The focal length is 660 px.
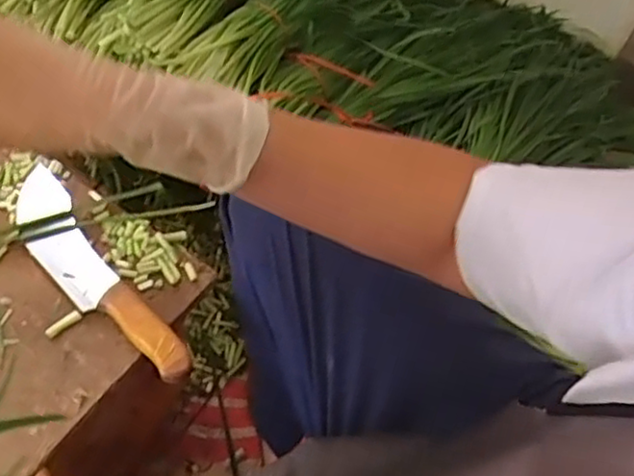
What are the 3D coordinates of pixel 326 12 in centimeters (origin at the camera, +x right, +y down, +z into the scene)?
(1.3, -29.5, 85.7)

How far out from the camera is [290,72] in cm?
84.6

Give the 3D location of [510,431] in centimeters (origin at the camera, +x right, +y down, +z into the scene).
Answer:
(9.2, 9.2, 32.4)

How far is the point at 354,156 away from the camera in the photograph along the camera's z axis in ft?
1.257

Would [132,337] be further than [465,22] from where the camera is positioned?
No

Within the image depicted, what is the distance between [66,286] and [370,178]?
1.295 feet

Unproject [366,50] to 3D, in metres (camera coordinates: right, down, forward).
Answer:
(0.067, -0.257, 0.901)

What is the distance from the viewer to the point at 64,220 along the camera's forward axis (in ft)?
2.241

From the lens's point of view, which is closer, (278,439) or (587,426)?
(587,426)

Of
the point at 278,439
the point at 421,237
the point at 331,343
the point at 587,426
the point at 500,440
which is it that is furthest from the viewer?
the point at 278,439

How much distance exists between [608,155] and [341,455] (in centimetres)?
67.9

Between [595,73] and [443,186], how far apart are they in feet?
2.464

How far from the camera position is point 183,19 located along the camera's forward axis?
784 mm

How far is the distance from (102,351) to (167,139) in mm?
376

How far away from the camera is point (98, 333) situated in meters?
0.641

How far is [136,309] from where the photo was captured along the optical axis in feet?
2.084

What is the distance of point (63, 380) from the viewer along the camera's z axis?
1.978 ft

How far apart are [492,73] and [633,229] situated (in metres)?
0.698

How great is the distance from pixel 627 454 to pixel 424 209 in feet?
0.589

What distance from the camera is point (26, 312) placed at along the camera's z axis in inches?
25.10

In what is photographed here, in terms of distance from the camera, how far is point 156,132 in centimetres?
31.8

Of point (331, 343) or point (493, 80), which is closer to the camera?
point (331, 343)

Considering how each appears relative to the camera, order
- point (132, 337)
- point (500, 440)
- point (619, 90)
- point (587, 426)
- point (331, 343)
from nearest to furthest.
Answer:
point (587, 426) → point (500, 440) → point (331, 343) → point (132, 337) → point (619, 90)
